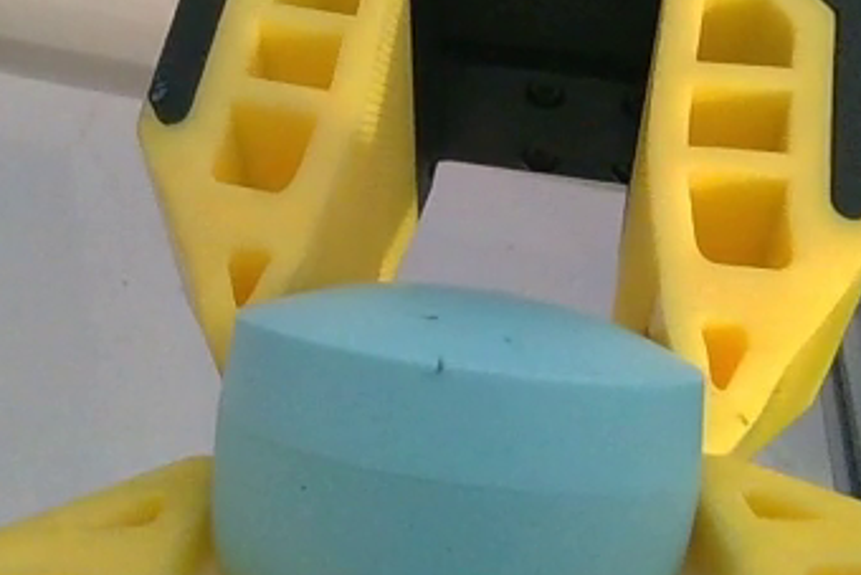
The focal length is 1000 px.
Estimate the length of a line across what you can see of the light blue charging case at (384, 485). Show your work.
Actual span ≈ 3.5 cm
Edges: (216, 457), (688, 536)
Apparent span = √((688 − 216)² + (536 − 457)²) = 479 px
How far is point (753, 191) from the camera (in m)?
0.105
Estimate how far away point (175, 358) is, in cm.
51.6
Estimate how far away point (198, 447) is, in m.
0.469
